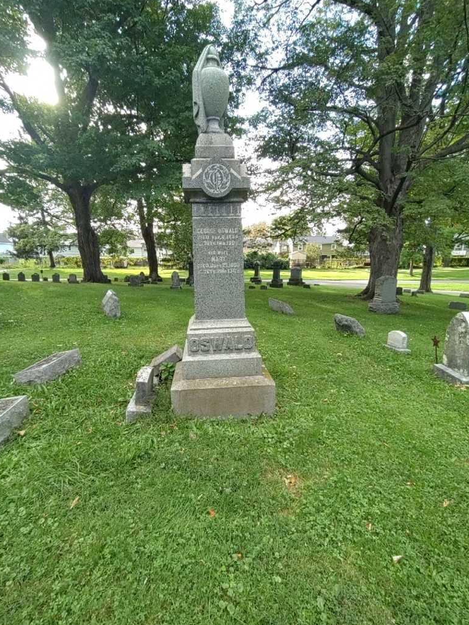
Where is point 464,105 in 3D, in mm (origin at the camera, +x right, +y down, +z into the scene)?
(7883, -7087, 10047)

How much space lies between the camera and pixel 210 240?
3937mm

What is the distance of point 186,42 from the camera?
12.8 meters

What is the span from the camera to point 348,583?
1861 millimetres

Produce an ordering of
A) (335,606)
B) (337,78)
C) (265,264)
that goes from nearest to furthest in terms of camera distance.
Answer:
(335,606)
(337,78)
(265,264)

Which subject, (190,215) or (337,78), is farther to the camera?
(190,215)

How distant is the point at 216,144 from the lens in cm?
390

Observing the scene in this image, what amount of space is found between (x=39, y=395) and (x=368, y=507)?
4269mm

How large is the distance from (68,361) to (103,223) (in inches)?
858

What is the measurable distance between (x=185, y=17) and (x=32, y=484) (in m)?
18.2

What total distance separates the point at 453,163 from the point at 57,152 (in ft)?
50.7

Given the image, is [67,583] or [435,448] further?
[435,448]

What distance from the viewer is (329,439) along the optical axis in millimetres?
3313

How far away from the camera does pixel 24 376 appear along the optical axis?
426 cm

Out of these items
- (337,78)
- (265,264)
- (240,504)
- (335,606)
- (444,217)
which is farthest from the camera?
(265,264)

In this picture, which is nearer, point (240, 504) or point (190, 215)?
point (240, 504)

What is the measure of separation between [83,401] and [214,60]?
201 inches

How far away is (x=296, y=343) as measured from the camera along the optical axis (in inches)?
270

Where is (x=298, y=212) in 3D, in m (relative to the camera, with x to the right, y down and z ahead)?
(2.79, -4.37, 12.61)

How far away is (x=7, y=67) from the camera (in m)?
13.4

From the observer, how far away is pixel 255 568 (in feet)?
6.40

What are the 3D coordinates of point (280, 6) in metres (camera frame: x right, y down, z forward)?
(1.98, -13.29, 12.75)

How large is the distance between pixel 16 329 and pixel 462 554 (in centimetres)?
909
